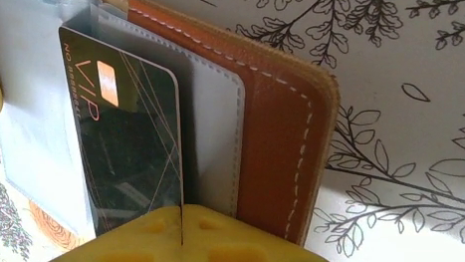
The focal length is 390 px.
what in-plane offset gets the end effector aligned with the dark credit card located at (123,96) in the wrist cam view left 1 inch and up 1 inch
